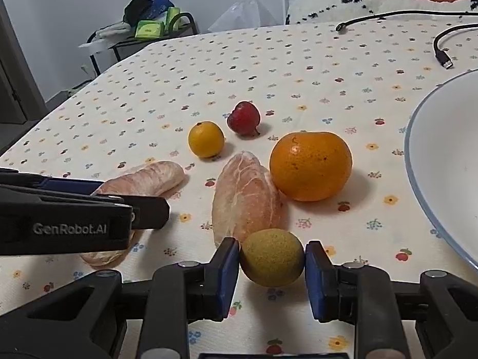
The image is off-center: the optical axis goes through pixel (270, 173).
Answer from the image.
How is the peeled pink pomelo segment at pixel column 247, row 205 positioned relative to the camera? Give its x, y, z in centimetres, where the axes are x right, y down, z forward.
(-1.4, 2.5, 19.3)

With axes x right, y down, z forward, give the vector in centimetres that goes from the camera to the large orange mandarin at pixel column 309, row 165.
(1.8, 0.5, 19.1)

